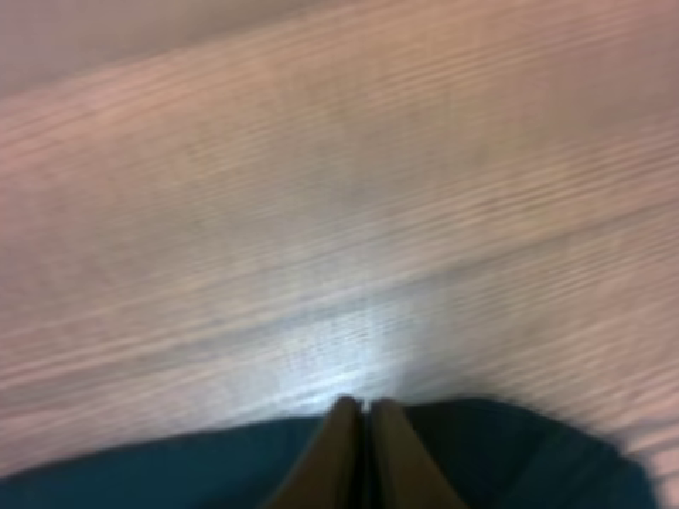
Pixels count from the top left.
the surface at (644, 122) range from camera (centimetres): 21.9
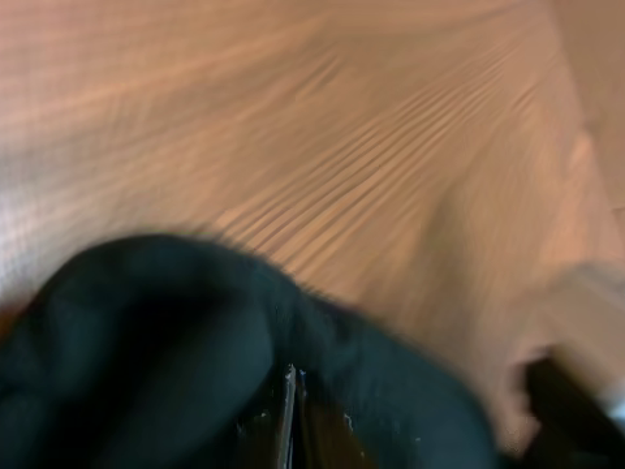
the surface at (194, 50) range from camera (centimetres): 13.8
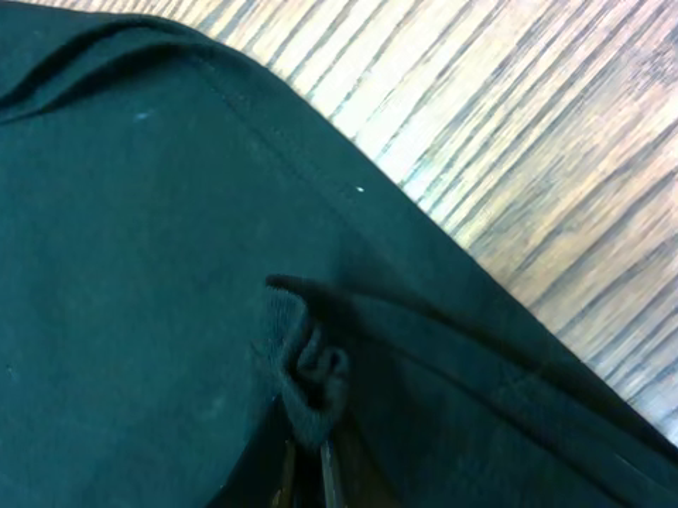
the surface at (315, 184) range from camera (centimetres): 14.4
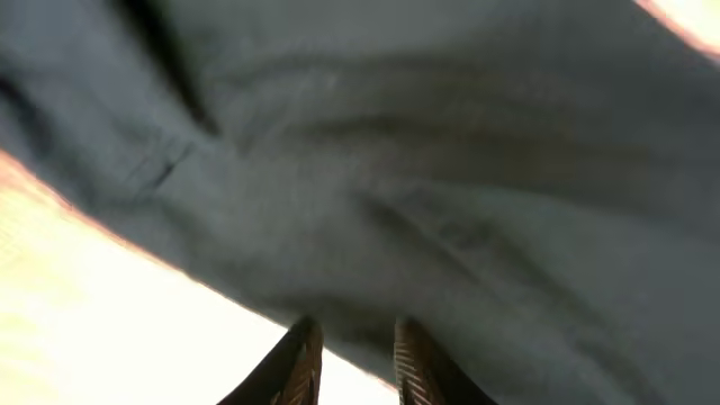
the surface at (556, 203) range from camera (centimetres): 14.1
